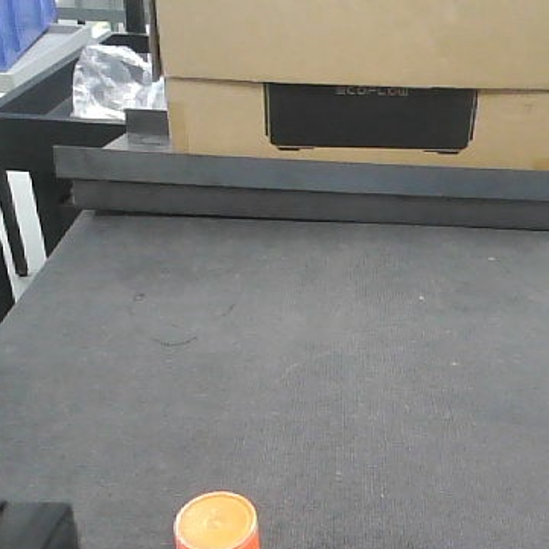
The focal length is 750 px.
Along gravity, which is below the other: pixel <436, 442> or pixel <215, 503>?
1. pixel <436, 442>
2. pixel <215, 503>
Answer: 1
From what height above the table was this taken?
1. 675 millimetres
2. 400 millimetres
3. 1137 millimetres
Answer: 2
